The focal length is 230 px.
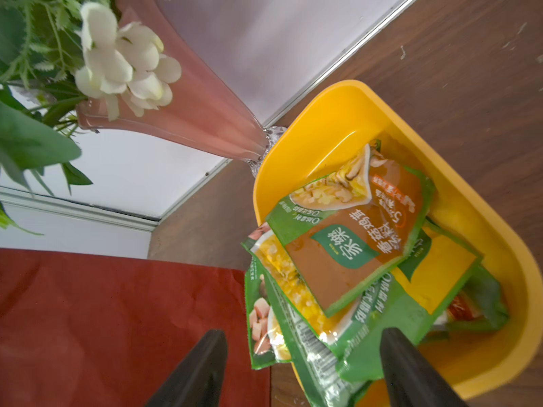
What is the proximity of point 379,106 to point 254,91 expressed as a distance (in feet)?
0.926

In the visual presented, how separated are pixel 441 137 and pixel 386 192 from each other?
0.087m

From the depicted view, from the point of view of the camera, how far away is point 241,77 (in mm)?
388

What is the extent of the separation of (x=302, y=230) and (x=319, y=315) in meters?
0.060

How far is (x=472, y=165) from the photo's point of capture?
0.174 m

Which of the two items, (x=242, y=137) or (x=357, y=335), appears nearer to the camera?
(x=357, y=335)

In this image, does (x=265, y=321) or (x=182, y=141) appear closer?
(x=265, y=321)

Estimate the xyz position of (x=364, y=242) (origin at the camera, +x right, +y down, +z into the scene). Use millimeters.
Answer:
(68, 26, 157)

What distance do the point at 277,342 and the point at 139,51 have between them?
0.701 feet

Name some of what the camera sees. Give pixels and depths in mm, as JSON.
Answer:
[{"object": "condiment packets", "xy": [346, 246], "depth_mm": 159}]

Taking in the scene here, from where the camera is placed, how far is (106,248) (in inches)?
28.46

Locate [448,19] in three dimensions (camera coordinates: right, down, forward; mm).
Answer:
(189, -183, 225)

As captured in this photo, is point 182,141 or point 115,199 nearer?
point 182,141

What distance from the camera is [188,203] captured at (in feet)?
1.944

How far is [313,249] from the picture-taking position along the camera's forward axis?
0.548 feet

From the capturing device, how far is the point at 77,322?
195 millimetres

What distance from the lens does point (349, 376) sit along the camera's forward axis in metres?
0.126

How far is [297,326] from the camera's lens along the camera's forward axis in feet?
0.512
